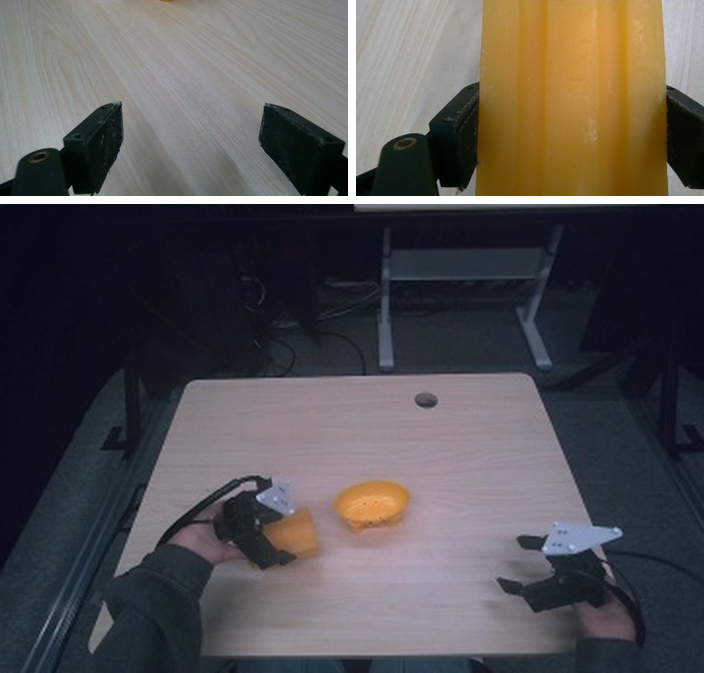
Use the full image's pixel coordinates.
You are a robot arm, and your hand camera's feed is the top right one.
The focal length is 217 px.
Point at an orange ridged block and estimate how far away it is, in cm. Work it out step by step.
Location: (571, 96)
Edges: (479, 94), (665, 94)
Span in pixels = 665 - 479 = 186 px
True span ≈ 6.7 cm
Distance = focal length * true span / span in pixels = 217 * 6.7 / 186 = 7.8 cm
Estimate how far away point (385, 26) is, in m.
0.167
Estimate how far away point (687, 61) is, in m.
0.154
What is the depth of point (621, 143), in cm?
7.6
